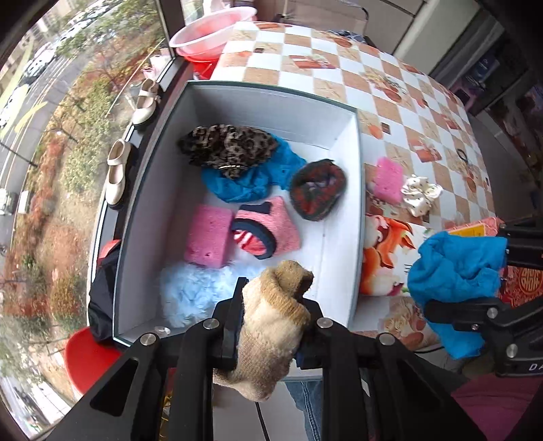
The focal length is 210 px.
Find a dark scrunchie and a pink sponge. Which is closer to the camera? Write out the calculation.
Dark scrunchie: pixel (319, 189), depth: about 20.2 cm
Pink sponge: pixel (387, 179), depth: about 26.9 cm
Depths: 20.2 < 26.9
Closer: dark scrunchie
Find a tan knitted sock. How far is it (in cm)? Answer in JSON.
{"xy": [275, 325], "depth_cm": 6.9}
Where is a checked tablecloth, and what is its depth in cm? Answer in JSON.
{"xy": [390, 84], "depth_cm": 34.2}
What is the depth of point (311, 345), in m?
0.072
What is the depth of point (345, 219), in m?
0.203
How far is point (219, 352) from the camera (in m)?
0.068
